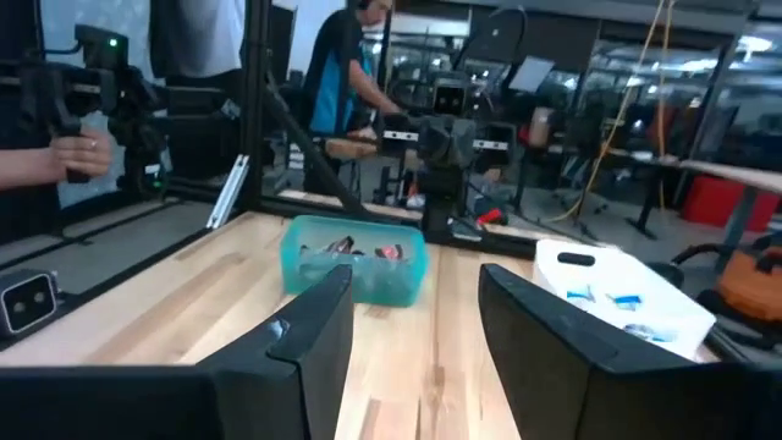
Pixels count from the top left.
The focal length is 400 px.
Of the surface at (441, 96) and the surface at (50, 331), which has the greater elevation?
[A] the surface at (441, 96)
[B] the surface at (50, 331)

A

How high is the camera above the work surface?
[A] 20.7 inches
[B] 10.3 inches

B

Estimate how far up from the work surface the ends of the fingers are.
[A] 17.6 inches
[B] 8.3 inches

B

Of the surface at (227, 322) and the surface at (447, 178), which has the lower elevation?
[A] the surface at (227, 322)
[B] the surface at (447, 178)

A

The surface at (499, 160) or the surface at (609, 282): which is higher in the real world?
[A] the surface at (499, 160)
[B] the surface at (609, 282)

A

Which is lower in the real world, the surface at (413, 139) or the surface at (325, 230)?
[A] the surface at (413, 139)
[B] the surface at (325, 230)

B

